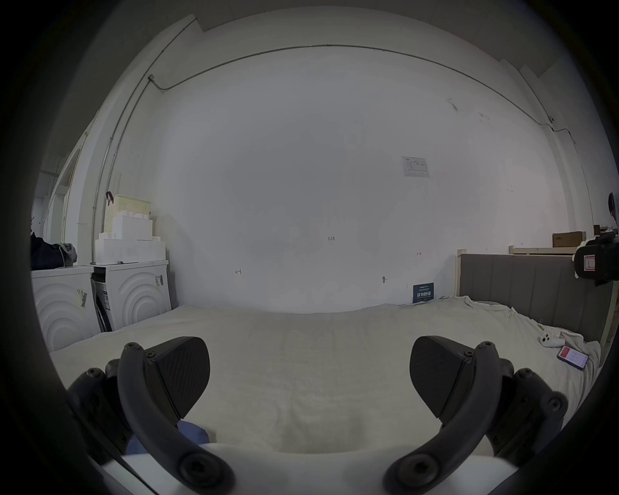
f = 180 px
Pixel (195, 313) appears at a camera distance of 97.9 centimeters.
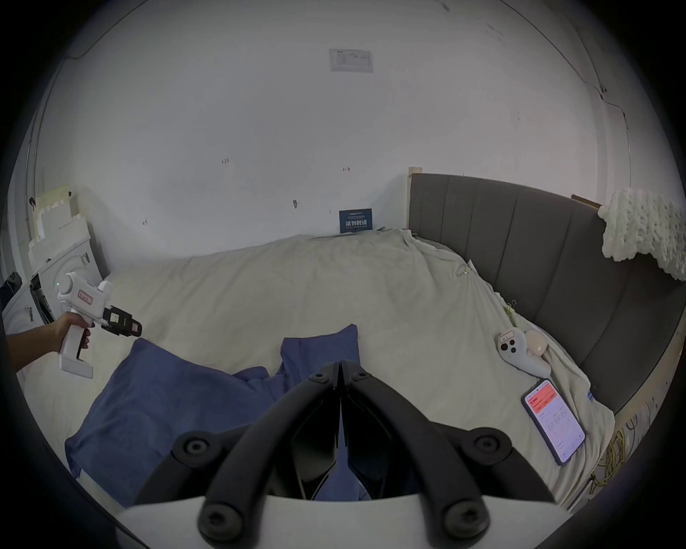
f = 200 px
Pixel (340, 176) appears at a camera distance of 96.0 centimeters.
